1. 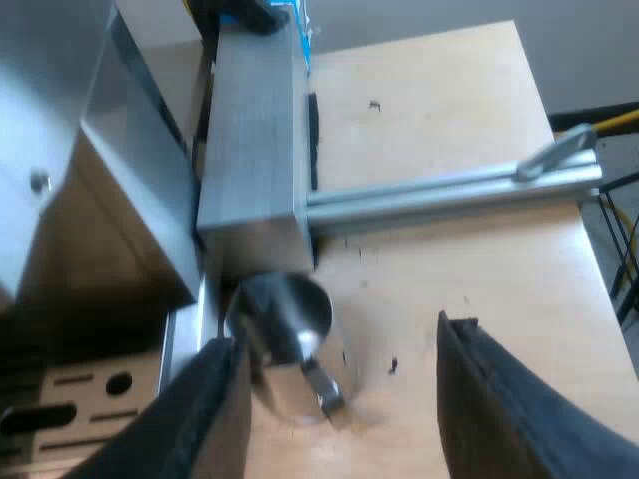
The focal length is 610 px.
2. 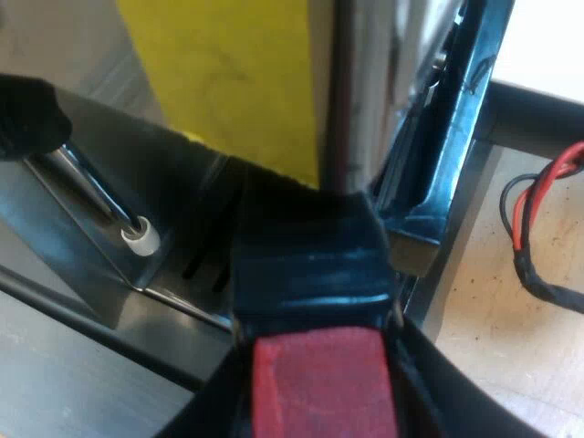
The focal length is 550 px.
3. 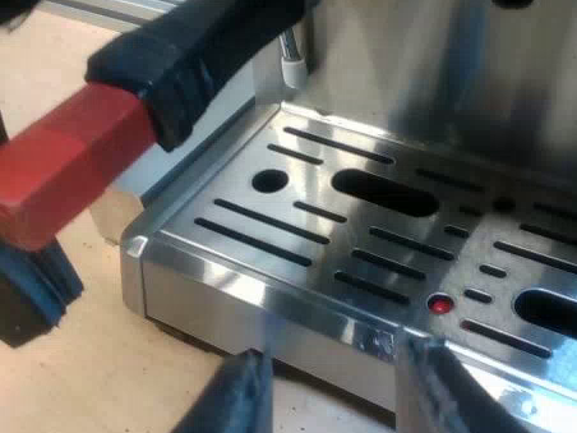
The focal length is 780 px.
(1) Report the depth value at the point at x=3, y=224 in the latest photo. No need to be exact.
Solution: 8 in
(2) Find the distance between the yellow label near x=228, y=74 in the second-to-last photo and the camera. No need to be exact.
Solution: 3 in
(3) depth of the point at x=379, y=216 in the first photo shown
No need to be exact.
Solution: 20 in
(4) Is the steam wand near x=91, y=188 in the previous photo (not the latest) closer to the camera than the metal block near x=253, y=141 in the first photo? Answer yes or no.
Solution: yes
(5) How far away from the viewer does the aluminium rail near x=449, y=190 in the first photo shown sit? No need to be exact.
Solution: 20 in
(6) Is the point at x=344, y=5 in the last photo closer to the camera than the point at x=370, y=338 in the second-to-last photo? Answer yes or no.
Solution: no
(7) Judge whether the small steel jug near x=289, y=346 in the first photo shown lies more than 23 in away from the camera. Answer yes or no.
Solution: no
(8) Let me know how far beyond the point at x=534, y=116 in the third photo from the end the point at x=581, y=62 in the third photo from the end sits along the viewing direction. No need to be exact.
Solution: 28 in
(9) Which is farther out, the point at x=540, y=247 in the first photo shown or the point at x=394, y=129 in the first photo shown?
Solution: the point at x=394, y=129 in the first photo shown
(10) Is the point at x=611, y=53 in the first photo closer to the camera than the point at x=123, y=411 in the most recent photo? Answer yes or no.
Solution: no
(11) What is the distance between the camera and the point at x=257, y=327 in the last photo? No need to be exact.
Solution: 14 in
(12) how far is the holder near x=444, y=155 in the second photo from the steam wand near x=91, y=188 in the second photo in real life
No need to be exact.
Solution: 5 in
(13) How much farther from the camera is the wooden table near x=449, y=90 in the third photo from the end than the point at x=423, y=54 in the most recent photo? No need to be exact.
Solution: 10 in
